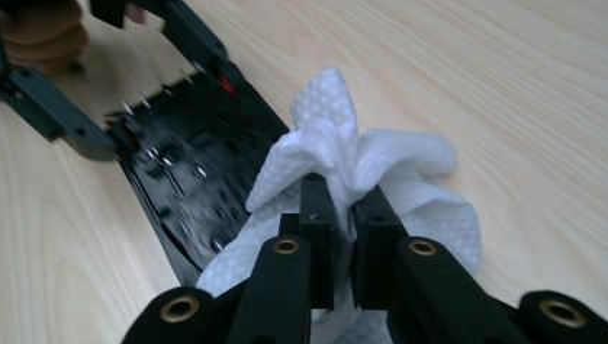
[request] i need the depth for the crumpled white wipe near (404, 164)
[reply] Roughly 10.7 centimeters.
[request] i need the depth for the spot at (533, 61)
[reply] Roughly 20.1 centimeters.
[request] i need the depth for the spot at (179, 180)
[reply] Roughly 14.7 centimeters.
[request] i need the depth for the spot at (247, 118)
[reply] Roughly 16.1 centimeters.
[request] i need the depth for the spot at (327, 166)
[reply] Roughly 9.1 centimeters.
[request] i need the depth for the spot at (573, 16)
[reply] Roughly 22.4 centimeters.
